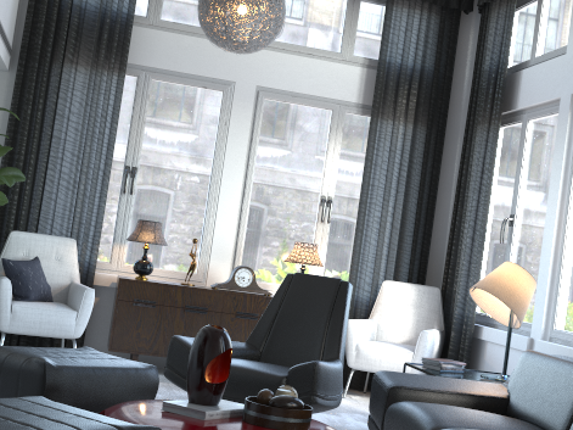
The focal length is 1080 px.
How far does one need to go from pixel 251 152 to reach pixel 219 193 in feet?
1.21

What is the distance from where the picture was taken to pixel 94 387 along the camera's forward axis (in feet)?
14.2

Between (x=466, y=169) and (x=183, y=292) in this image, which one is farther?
(x=466, y=169)

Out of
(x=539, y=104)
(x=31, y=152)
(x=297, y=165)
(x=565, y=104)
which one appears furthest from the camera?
(x=297, y=165)

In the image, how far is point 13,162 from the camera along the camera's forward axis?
24.4ft

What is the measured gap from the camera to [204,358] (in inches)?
150

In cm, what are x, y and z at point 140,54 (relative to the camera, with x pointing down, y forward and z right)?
(-113, 769, -102)

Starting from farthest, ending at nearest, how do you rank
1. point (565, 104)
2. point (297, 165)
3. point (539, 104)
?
point (297, 165) → point (539, 104) → point (565, 104)

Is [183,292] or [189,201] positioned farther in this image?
[189,201]

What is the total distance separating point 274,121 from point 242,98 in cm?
28

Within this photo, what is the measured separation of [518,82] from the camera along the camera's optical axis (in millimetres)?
7216

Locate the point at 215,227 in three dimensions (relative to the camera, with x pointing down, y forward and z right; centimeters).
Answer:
(9, 776, -50)

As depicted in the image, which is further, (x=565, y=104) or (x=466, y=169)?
(x=466, y=169)

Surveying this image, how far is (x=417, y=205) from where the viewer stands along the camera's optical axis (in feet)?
25.9

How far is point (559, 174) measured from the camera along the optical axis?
20.9ft

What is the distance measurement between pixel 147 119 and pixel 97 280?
118 cm

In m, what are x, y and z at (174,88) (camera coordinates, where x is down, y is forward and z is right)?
(-0.90, 7.75, -0.79)

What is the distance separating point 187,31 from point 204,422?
14.9ft

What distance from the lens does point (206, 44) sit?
777 cm

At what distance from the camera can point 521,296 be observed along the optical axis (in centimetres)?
535

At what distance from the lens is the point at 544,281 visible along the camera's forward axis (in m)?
6.35

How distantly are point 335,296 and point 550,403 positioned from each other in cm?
149

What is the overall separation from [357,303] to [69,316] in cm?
210
